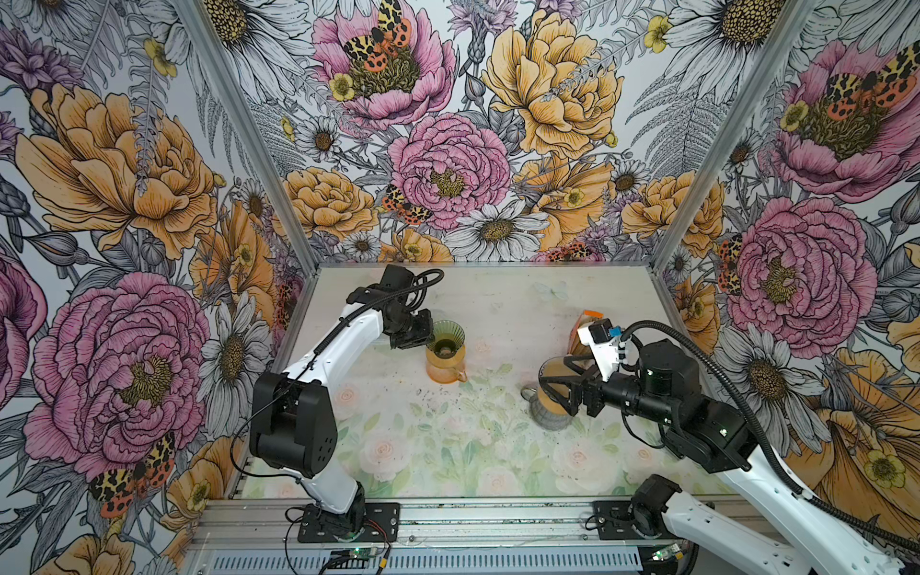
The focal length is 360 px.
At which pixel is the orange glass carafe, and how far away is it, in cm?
(444, 375), 96.0 cm
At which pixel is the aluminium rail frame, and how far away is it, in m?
(550, 536), 0.741 m
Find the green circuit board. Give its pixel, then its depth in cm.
(660, 555), 72.2 cm
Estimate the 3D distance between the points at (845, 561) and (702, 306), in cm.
76.0
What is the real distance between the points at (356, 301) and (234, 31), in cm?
67.3
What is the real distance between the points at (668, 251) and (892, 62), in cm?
67.3
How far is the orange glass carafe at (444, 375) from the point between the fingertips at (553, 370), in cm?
37.5
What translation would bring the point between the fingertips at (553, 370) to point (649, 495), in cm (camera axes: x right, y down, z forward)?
17.7, 22.9, 0.1
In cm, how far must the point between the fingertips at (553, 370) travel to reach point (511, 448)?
29.5
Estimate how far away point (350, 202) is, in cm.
110.3
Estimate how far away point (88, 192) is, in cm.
54.3
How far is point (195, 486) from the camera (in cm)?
74.0
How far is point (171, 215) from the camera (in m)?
0.692
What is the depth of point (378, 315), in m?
0.606
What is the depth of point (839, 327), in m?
0.670
